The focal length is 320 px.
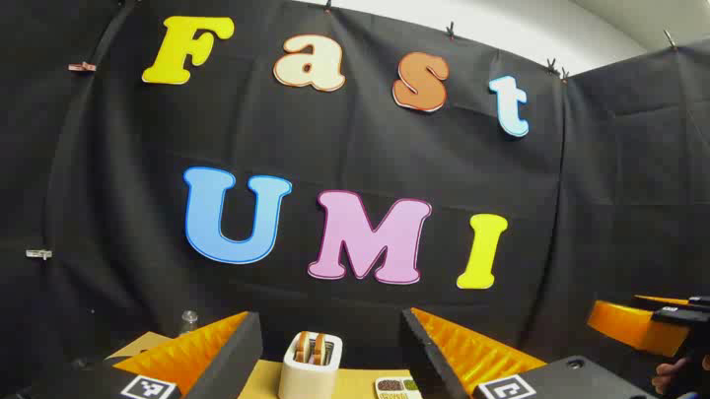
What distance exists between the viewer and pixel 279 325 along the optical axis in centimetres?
90.6

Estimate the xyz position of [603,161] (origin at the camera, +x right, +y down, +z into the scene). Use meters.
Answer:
(0.947, -0.134, 0.929)

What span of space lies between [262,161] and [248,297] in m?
0.474

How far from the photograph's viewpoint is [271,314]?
90.5 cm

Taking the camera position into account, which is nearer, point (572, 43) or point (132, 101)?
point (132, 101)

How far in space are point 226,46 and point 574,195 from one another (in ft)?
4.680

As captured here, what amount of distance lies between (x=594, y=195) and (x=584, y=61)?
96.8 cm

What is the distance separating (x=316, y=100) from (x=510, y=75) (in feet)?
2.590

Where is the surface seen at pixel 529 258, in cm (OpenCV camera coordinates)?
(65.7, 26.7, 106.7)

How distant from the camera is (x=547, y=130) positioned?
1.093m

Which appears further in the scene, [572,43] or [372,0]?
[572,43]

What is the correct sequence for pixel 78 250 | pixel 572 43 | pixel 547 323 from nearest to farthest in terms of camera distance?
1. pixel 78 250
2. pixel 547 323
3. pixel 572 43

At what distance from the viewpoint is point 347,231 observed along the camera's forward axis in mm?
959

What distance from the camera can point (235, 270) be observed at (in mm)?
893

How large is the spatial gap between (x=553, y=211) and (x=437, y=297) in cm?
59.6

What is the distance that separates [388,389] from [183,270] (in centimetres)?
71.7

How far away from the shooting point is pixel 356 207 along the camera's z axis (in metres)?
0.965

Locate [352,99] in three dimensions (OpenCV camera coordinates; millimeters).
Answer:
(-6, -362, 984)

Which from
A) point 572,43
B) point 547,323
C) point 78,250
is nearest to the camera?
point 78,250

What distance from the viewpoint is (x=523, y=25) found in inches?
47.13

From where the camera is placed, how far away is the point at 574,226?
1004mm

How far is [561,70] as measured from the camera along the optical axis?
120.3 cm

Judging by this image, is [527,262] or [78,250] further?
[527,262]
